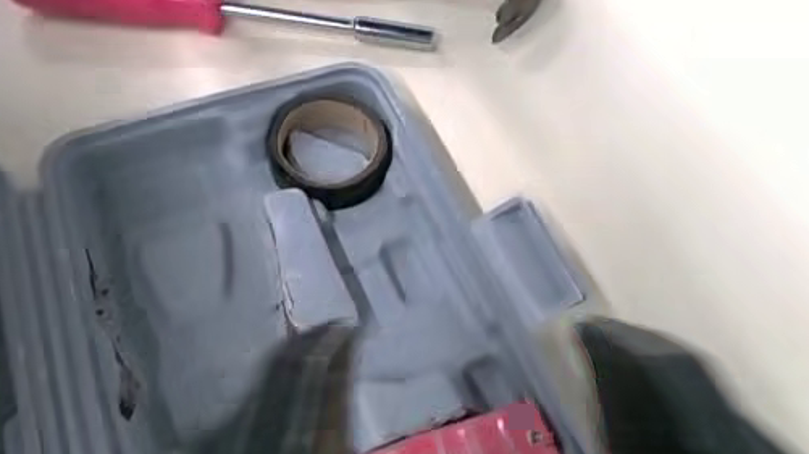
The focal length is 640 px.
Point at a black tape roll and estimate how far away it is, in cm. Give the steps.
Pixel: (310, 113)
Edge pixels: (272, 121), (384, 174)
Size in the image = √((384 - 272)² + (174 - 121)²) = 124 px
Actual size ≈ 4.4 cm
Distance = focal length × actual size / size in the image = 640 × 4.4 / 124 = 22.7 cm
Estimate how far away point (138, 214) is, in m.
0.210
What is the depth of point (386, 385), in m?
0.188
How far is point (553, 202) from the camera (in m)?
0.231
